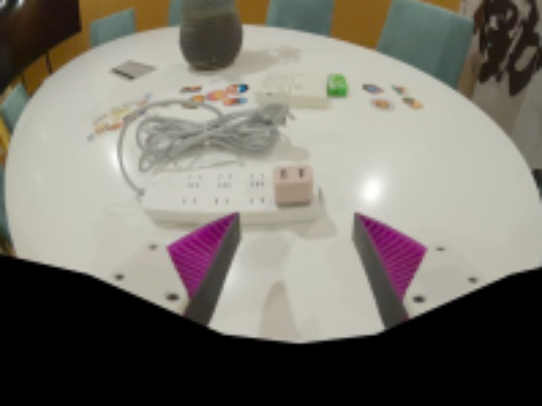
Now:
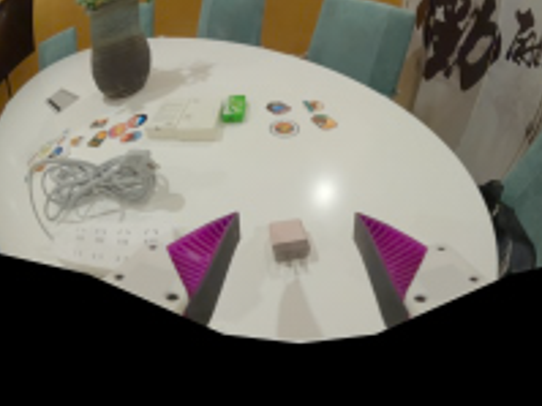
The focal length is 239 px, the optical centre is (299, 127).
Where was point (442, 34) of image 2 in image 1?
[495, 41]
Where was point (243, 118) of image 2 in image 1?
[346, 93]
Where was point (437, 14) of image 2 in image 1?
[491, 23]
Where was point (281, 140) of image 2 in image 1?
[382, 114]
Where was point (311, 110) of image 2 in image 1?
[400, 93]
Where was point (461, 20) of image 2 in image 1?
[511, 29]
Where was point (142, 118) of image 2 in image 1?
[243, 87]
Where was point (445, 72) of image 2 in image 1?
[497, 77]
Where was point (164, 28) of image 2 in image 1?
hidden
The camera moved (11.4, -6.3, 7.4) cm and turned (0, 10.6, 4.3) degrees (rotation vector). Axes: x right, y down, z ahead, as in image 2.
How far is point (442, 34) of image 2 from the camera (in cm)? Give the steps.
Match in image 1: (495, 41)
Lens distortion: too large to triangulate
Depth ≈ 91.2 cm
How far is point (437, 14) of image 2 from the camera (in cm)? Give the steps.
Match in image 1: (491, 23)
Lens distortion: too large to triangulate
Depth ≈ 86.1 cm
